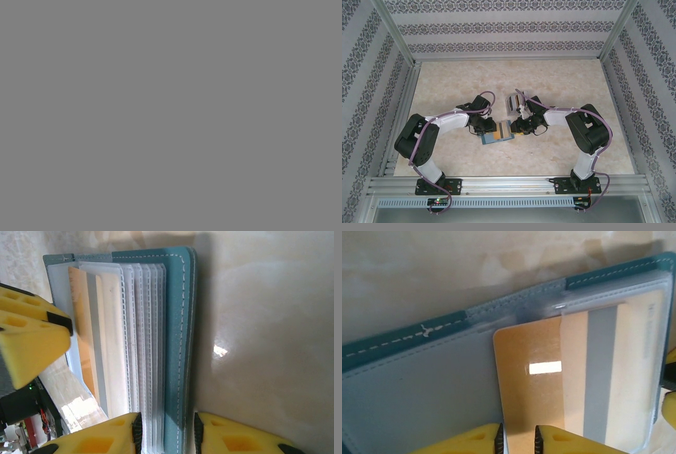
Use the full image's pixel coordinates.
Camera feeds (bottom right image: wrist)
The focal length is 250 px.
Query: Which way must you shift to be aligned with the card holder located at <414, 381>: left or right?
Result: left
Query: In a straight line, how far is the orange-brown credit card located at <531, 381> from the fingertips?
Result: 21 mm
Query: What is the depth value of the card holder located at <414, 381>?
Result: 80 mm
